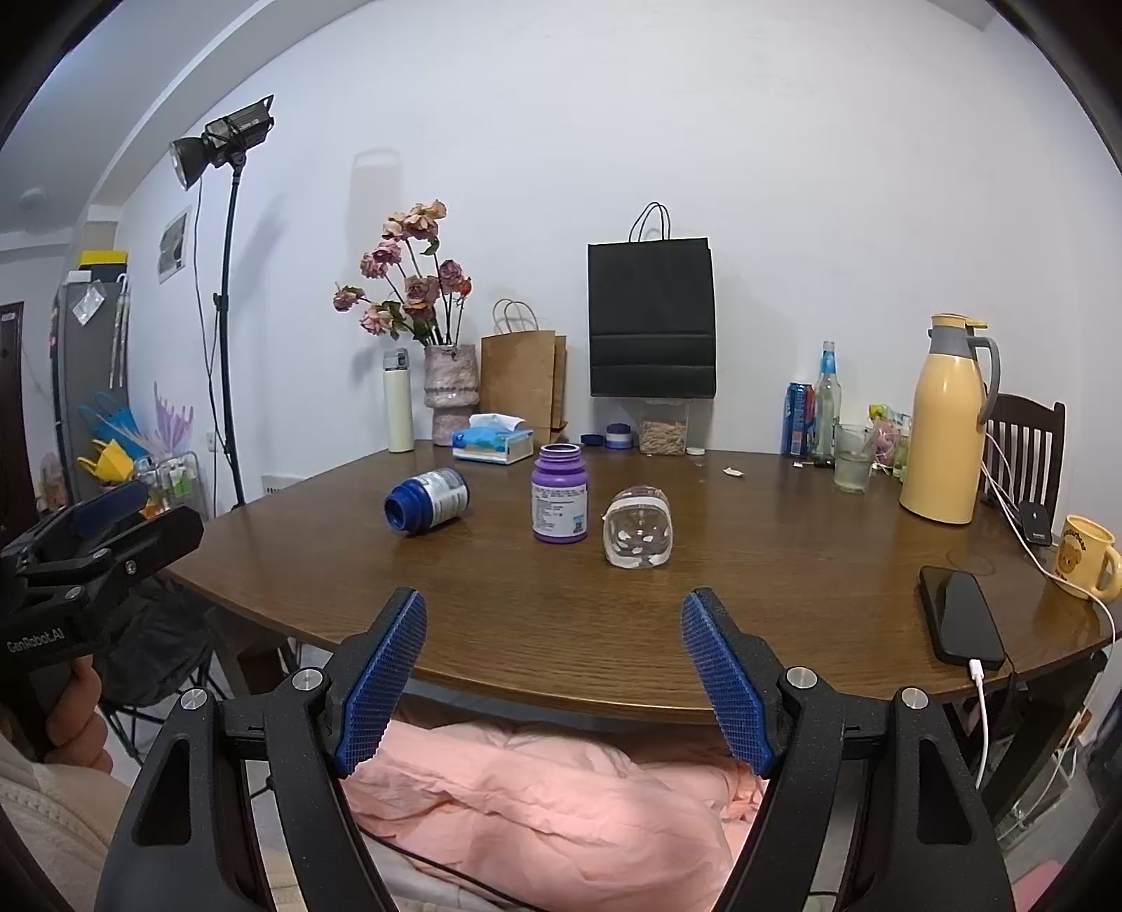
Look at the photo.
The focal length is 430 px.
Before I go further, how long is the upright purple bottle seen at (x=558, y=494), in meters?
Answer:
0.108 meters.
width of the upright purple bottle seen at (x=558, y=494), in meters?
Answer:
0.060 meters.
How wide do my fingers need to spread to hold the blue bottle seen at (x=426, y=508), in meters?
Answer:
0.066 meters.
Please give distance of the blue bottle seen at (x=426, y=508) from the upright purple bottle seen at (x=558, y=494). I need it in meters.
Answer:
0.151 meters.
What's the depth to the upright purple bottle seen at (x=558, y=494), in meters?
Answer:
0.448 meters.
